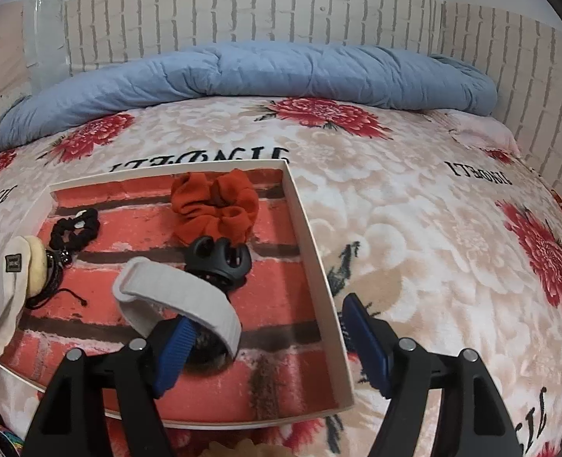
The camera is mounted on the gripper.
* **line length the surface at 108,142 to the watch at pixel 181,300 (centimeters):** 45
* **the watch at pixel 181,300 camera distance (centimeters):** 10
* **the surface at 354,244 camera range (centimeters):** 22
* **further back: the surface at 108,142 or the surface at 99,112:** surface at 99,112
* **depth at the surface at 309,252 (centimeters):** 18
* **the surface at 218,303 camera depth (centimeters):** 11
* **the surface at 129,89 camera range (centimeters):** 47
